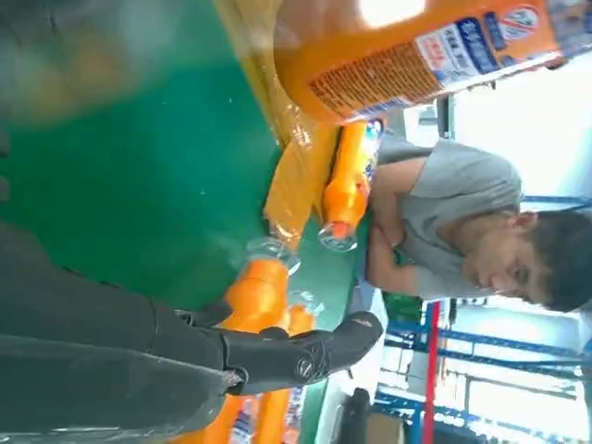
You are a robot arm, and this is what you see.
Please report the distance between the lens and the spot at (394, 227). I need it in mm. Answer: Approx. 986 mm.
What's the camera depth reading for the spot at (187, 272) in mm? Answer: Approx. 370 mm.
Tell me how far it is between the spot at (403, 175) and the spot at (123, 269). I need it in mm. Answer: Approx. 746 mm.
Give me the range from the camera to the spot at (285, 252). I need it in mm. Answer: Approx. 455 mm.
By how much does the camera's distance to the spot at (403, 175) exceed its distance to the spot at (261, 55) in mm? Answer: Approx. 459 mm.
